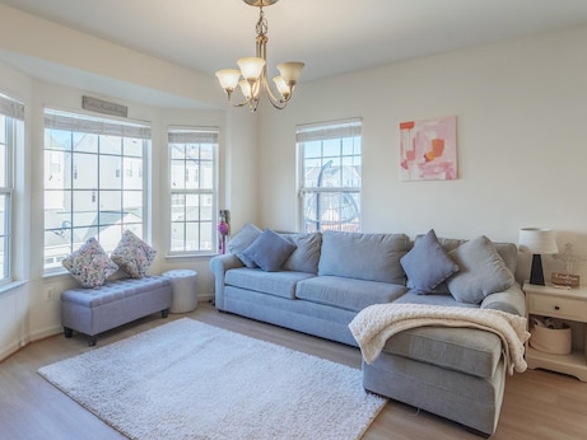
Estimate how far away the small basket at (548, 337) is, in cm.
272.1
